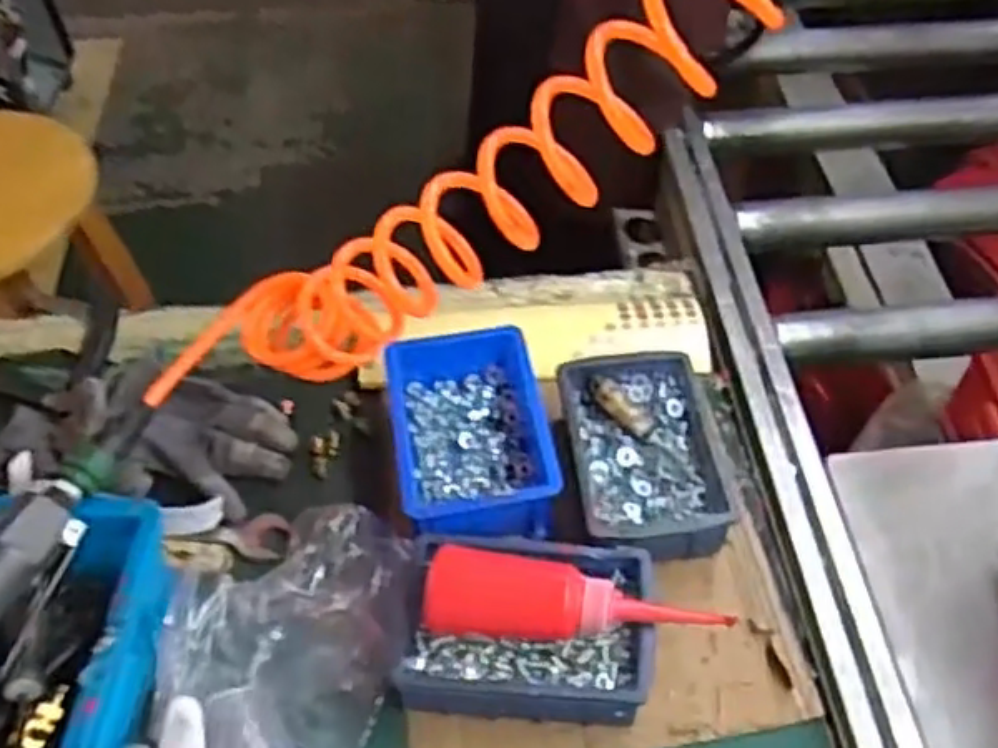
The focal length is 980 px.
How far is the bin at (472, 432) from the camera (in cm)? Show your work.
Edges: (474, 330), (472, 535)
True span ≈ 13.6 cm
Apparent span = √((474 - 472)² + (535 - 330)²) = 205 px
Depth = focal length × true span / apparent span = 980 × 13.6 / 205 = 65.0 cm
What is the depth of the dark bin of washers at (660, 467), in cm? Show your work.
Edges: (628, 354), (669, 560)
True span ≈ 13.8 cm
Apparent span = √((669 - 628)² + (560 - 354)²) = 210 px
Depth = focal length × true span / apparent span = 980 × 13.8 / 210 = 64.4 cm
